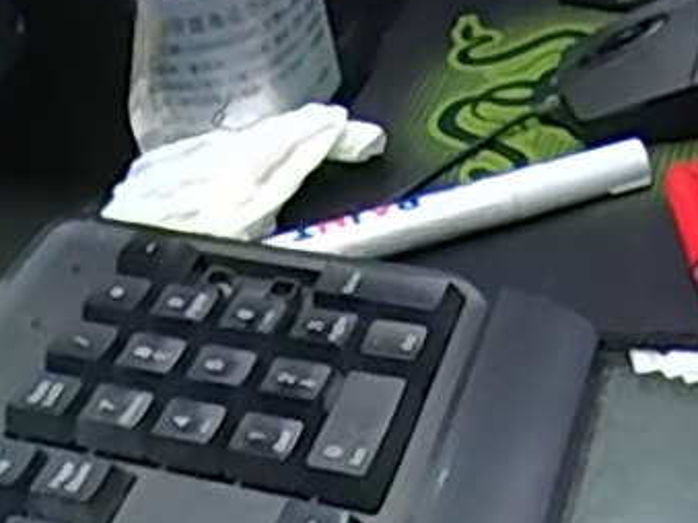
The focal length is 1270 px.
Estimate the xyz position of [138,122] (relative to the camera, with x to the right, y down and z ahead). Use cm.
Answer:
(-6.8, -4.5, 41.8)

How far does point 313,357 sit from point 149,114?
0.452 ft

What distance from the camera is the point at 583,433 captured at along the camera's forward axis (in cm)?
32.3

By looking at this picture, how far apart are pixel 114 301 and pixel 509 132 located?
162 millimetres

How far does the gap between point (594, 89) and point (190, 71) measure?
0.13 meters

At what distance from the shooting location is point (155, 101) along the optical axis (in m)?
0.41

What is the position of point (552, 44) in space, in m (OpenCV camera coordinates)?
(0.077, -0.082, 0.479)

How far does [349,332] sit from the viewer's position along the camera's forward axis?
1.051 ft

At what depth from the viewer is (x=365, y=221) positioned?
1.259 ft

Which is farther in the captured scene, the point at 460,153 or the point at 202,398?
the point at 460,153

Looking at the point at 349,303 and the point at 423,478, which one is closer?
the point at 423,478

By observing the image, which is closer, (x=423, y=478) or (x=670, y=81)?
(x=423, y=478)

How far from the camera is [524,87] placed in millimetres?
457

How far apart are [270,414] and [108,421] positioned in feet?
0.13

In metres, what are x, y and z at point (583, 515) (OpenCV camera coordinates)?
(0.056, 0.061, 0.303)

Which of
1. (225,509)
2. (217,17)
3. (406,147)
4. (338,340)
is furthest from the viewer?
(406,147)

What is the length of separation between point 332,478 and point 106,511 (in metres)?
0.05

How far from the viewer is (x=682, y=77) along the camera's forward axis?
39.6cm

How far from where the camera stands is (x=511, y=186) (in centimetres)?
38.7

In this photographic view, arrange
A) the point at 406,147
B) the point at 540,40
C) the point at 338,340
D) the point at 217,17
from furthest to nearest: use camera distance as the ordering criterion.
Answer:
the point at 540,40 → the point at 406,147 → the point at 217,17 → the point at 338,340

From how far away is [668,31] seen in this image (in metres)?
0.41

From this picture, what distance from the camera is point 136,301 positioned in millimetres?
336
